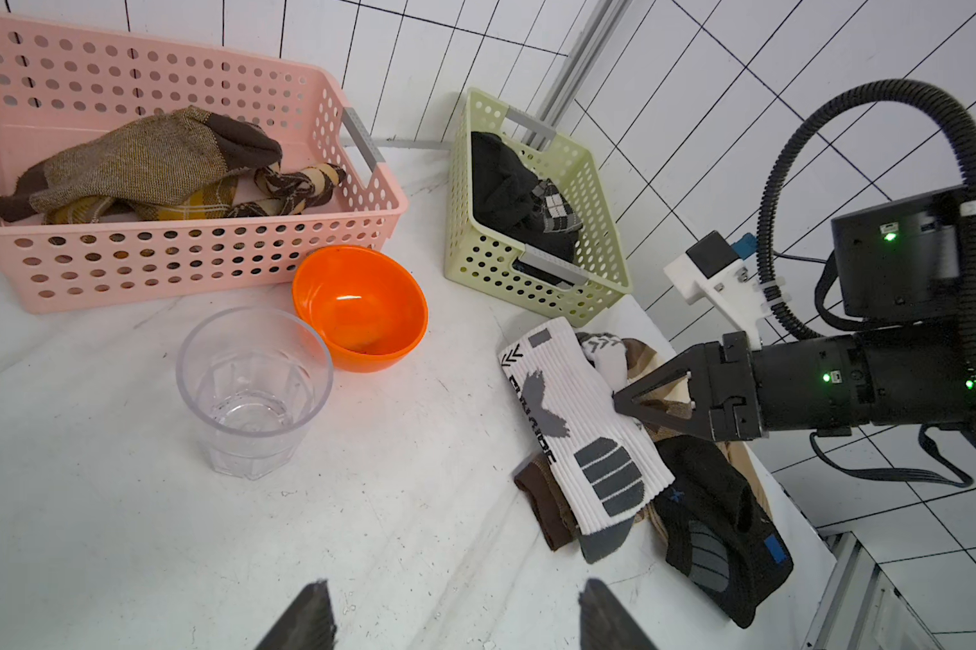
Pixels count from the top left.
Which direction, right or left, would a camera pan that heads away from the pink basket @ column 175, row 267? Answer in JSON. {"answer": "right"}
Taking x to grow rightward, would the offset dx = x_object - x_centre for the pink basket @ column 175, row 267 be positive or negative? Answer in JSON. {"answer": "negative"}
